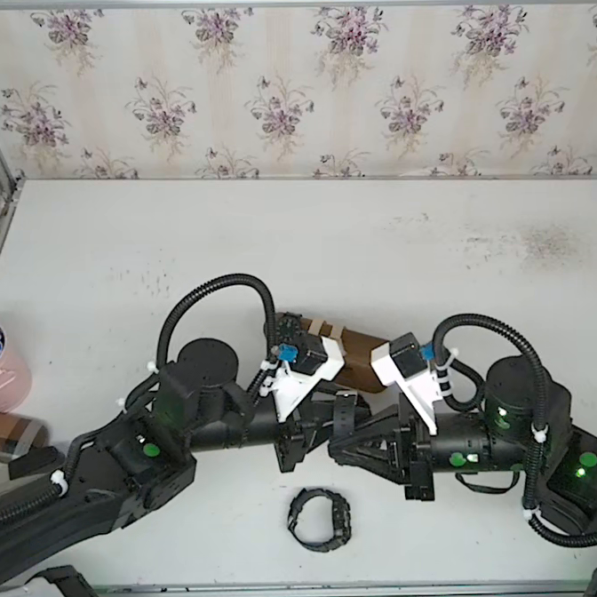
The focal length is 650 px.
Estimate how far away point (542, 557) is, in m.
0.81
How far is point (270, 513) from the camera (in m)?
0.83
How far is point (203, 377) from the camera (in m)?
0.58
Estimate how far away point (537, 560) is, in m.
0.81
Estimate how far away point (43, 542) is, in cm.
49.8
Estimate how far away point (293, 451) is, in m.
0.62
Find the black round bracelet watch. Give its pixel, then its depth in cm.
(341, 531), 78.3 cm
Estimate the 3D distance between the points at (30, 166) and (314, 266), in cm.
57.4
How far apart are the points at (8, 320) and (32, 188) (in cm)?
26.4
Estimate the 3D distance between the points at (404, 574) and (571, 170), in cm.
82.1
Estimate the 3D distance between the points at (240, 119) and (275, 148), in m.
0.09
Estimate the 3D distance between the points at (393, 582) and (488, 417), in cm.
33.5
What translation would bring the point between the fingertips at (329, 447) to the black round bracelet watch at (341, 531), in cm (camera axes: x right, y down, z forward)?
2.1, 14.2, 12.6
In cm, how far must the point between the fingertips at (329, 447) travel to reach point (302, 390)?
7.6
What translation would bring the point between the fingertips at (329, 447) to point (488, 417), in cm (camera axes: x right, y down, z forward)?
14.1, -4.9, -6.8
